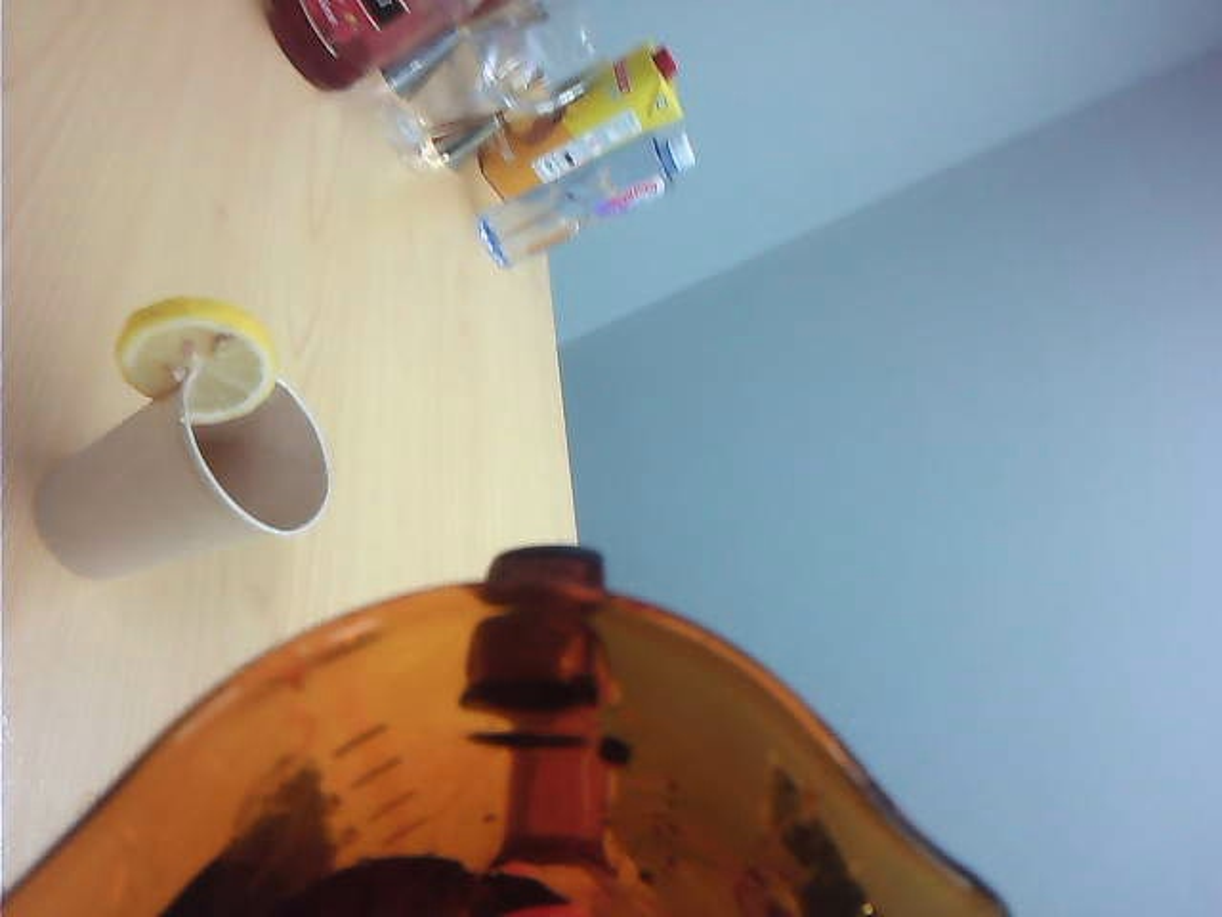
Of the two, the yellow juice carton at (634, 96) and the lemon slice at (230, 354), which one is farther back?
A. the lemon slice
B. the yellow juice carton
B
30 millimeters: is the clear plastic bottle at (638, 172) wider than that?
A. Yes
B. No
A
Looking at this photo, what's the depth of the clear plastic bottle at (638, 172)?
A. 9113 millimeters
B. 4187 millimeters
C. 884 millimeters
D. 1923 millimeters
C
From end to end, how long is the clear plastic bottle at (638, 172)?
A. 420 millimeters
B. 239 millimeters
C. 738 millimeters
B
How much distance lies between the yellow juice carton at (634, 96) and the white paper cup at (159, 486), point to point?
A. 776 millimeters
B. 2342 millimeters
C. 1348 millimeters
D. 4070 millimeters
A
